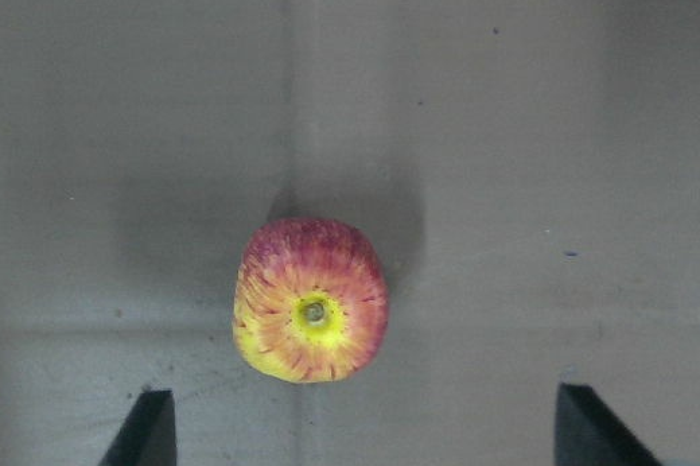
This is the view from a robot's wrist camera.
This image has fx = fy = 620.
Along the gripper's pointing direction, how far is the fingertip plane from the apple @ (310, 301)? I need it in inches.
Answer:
About 3.3 inches
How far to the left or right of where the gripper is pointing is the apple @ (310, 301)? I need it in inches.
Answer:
Left 0.6 inches
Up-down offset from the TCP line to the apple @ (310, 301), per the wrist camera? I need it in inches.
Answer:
Up 0.1 inches
